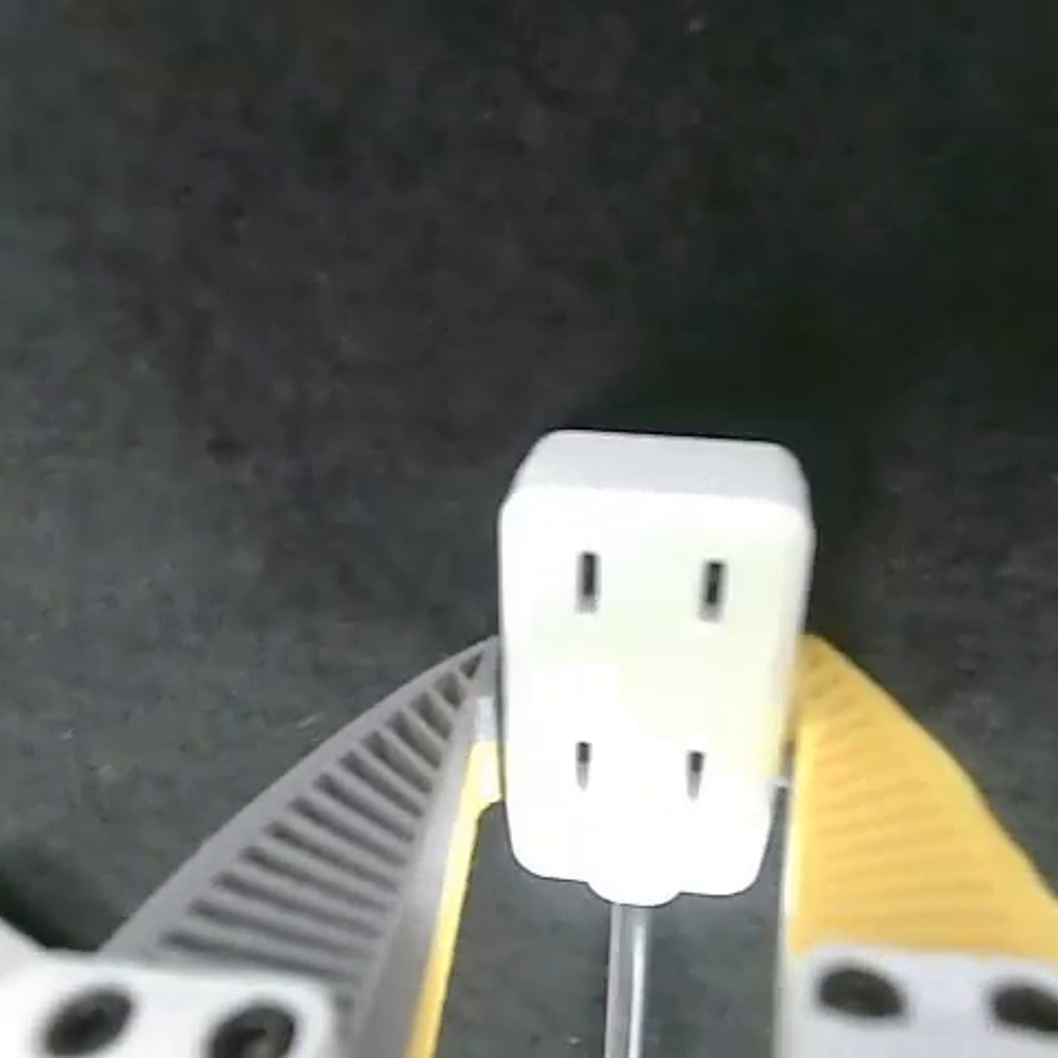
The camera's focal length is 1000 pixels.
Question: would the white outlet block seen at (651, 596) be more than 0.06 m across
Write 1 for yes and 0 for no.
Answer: 0

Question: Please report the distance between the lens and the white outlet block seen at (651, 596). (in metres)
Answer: 0.102 m

